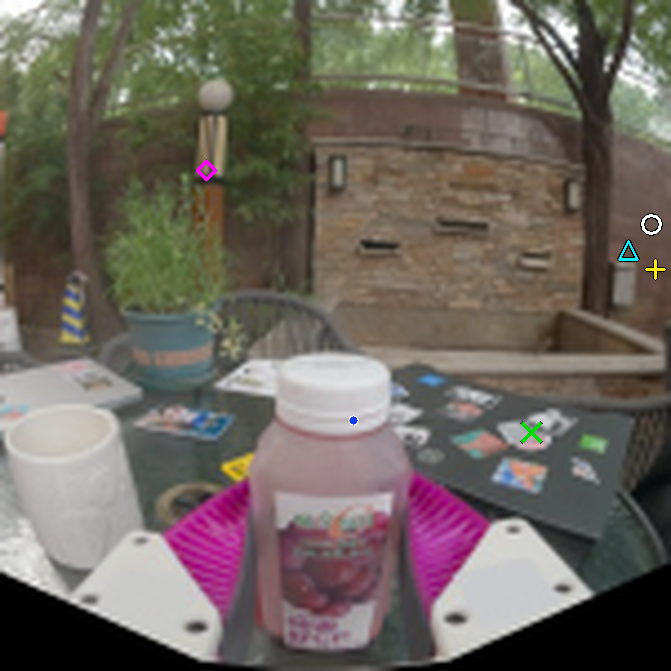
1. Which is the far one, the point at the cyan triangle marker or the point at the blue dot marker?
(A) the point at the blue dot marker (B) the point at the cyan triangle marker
(B) the point at the cyan triangle marker
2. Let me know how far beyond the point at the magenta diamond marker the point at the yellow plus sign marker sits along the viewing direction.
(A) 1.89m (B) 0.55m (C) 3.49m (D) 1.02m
(B) 0.55m
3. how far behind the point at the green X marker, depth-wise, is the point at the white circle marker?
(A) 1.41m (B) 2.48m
(B) 2.48m
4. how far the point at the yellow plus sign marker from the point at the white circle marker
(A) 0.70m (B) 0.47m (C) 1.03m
(B) 0.47m
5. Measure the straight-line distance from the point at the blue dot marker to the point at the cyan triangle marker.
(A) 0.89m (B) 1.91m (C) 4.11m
(C) 4.11m
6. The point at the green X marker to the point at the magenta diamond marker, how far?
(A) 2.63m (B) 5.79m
(A) 2.63m
